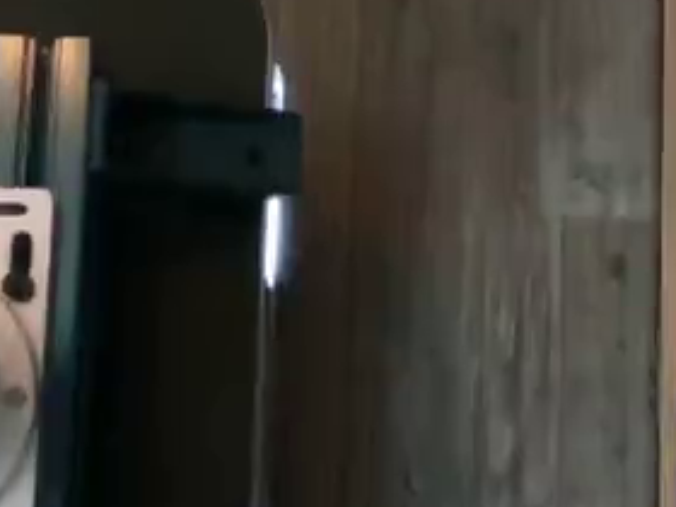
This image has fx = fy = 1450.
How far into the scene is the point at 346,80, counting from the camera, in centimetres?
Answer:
110.9 cm.
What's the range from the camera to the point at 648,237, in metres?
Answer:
I'd say 1.064 m.
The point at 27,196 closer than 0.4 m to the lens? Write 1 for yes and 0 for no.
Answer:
0
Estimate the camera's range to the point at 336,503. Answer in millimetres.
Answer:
I'd estimate 1029 mm.
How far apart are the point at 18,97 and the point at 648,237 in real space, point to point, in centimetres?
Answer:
53.3 cm
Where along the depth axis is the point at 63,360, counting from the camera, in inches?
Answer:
Its depth is about 25.6 in.
